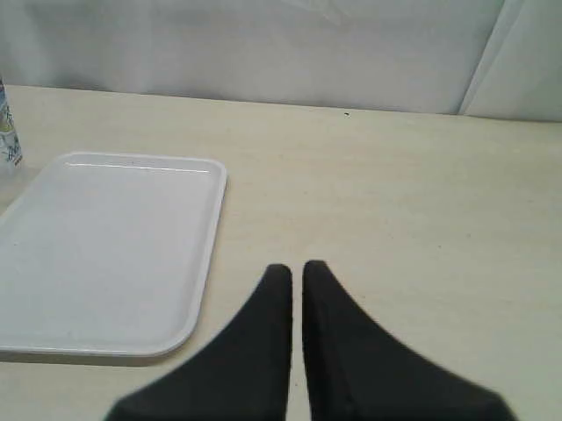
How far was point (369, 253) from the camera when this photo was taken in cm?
40.8

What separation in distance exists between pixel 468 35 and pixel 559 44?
0.394ft

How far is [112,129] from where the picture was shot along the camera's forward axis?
592mm

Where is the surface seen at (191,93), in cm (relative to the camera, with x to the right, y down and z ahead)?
(-14.2, -16.3, 69.8)

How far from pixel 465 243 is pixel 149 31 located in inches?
20.55

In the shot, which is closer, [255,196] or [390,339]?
[390,339]

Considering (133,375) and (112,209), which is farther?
(112,209)

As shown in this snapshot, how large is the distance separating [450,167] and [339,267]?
0.248 meters

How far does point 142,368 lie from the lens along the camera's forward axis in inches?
11.80

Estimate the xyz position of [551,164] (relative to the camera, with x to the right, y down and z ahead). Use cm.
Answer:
(35.1, -3.9, 56.7)

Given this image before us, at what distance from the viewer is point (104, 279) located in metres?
0.366

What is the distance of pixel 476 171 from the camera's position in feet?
1.782

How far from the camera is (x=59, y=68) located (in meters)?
0.691

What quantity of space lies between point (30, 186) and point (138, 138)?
152 millimetres

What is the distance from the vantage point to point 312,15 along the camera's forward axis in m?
0.604

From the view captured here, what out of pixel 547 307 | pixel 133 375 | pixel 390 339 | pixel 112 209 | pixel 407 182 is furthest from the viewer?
pixel 407 182

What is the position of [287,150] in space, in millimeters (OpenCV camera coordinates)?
(10, -58, 569)

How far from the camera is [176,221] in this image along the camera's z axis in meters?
0.433

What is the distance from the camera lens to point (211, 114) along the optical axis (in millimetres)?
651

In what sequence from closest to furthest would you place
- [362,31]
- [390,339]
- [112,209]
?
[390,339] < [112,209] < [362,31]

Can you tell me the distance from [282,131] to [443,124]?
24.5cm

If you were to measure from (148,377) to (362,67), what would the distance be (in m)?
0.510

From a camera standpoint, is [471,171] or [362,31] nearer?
[471,171]
